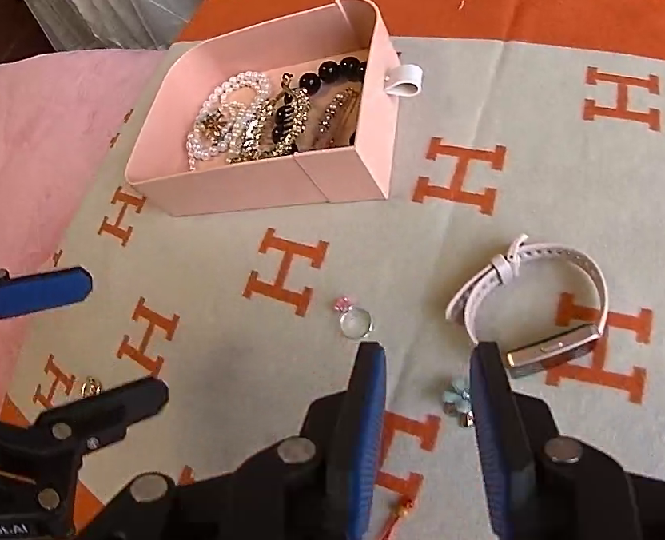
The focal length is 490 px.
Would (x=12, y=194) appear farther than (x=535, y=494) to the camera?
Yes

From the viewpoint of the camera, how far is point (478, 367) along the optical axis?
0.110m

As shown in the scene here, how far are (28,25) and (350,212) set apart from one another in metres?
3.303

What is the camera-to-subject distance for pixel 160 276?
323 millimetres

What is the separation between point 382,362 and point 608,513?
69 millimetres

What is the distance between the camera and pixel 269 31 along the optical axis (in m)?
0.322

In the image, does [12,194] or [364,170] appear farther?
[12,194]

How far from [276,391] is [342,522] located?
186 mm

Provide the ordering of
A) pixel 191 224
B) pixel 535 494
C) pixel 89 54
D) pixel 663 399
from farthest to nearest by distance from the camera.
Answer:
pixel 89 54 → pixel 191 224 → pixel 663 399 → pixel 535 494

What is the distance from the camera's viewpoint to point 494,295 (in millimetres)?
225

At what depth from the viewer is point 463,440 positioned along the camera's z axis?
0.206 m

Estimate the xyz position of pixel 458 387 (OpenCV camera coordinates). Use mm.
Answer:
(56, 55, 214)

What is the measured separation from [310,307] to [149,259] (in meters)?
0.141

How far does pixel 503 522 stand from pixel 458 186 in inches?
8.19

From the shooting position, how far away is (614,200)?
0.215 meters

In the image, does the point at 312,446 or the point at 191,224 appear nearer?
the point at 312,446

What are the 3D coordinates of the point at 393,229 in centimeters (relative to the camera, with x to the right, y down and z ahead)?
(3.3, -2.2, 26.2)

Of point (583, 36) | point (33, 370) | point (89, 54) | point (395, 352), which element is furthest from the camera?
point (89, 54)

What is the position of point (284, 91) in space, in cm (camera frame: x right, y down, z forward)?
(-3.5, -11.8, 31.2)

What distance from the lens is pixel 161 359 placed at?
11.65 inches

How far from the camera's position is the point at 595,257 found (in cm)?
20.9

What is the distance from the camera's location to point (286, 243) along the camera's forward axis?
0.946ft

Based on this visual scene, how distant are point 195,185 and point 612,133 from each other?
0.247 m
